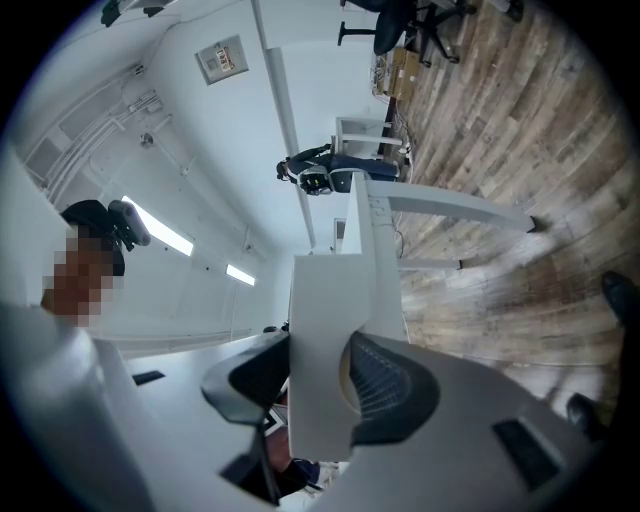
Prompt: Less than 4.6 meters between the lens and the spot at (286,215)?
1) Yes
2) No
Response: 1

Prompt: What's the depth of the spot at (229,329) in this frame?
1) 1.66 meters
2) 6.81 meters
3) 3.36 meters
Response: 3

Prompt: depth of the spot at (215,168) relative to the spot at (229,131), how much more
1) 1.74 meters
2) 0.96 meters
3) 0.29 meters
4) 0.53 meters
Response: 4

Prompt: Determine the distance from the spot at (405,128) to the spot at (229,329).
1) 5.16 meters
2) 2.55 meters
Response: 1

Prompt: Which is more close to camera, the spot at (432,342) or the spot at (405,128)?
1) the spot at (405,128)
2) the spot at (432,342)
Response: 2

